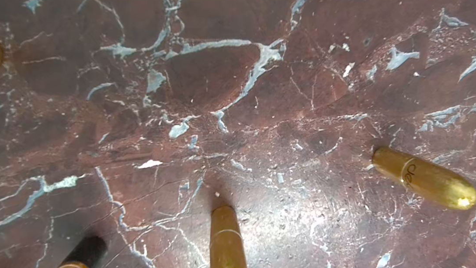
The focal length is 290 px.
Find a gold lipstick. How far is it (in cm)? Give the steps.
Pixel: (228, 253)
Endpoints: (209, 257), (244, 254)
Span in pixels = sqrt((244 - 209)^2 + (257 - 254)^2) = 35 px
Real span ≈ 1.8 cm
Depth = focal length * real span / span in pixels = 290 * 1.8 / 35 = 14.9 cm
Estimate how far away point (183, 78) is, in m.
0.18
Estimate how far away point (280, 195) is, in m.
0.21
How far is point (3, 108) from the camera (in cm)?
17.1
